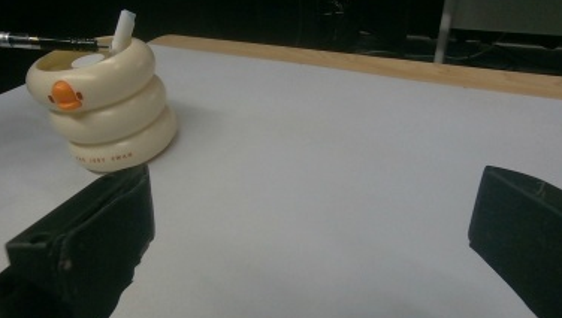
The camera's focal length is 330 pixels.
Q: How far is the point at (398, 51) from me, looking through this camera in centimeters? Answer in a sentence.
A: In this image, the depth of the point at (398, 51) is roughly 176.6 centimetres.
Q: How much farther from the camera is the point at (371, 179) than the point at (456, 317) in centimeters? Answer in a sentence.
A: In this image, the point at (371, 179) is behind the point at (456, 317) by roughly 8.5 centimetres.
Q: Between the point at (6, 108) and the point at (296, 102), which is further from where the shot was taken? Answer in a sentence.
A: Of the point at (296, 102) and the point at (6, 108), the one sitting further away is the point at (6, 108).
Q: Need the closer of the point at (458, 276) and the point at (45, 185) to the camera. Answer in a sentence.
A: Looking at the point at (458, 276) and the point at (45, 185), what sits nearer the lens is the point at (458, 276).
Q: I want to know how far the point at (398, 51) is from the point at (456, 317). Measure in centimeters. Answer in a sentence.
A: The distance of the point at (398, 51) from the point at (456, 317) is about 181.4 centimetres.
